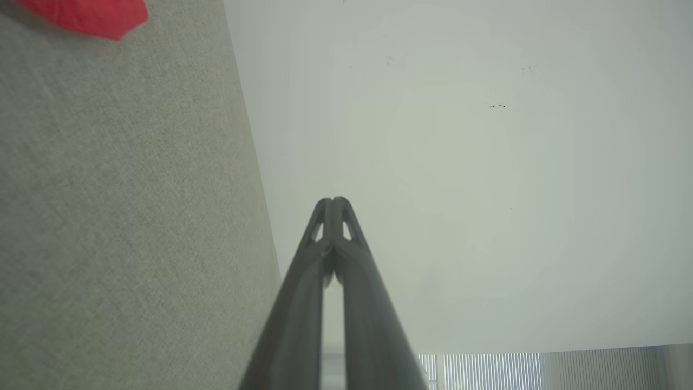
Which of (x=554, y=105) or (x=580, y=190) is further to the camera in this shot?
(x=580, y=190)

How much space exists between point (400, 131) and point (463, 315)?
29.60 inches

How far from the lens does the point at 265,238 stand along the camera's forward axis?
441 millimetres

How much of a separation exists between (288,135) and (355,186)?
0.220m

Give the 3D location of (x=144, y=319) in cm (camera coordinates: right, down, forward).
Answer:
(-13.9, 9.2, 17.7)

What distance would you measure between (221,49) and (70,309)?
28.6cm

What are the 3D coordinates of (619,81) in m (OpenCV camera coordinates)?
(0.629, -0.241, 0.564)

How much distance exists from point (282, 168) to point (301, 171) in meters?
0.050

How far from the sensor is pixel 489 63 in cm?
54.9

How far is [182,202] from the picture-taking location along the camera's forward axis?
220mm

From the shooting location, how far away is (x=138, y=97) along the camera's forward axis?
0.568 feet

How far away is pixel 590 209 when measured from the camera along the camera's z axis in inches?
30.72

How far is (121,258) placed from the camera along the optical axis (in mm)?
159

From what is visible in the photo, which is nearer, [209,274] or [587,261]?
[209,274]

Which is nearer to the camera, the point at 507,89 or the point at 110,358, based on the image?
the point at 110,358

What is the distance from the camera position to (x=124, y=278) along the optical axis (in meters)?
0.162

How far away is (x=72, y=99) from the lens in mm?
130

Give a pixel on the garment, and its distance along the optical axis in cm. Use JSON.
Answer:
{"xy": [92, 16], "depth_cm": 11.4}
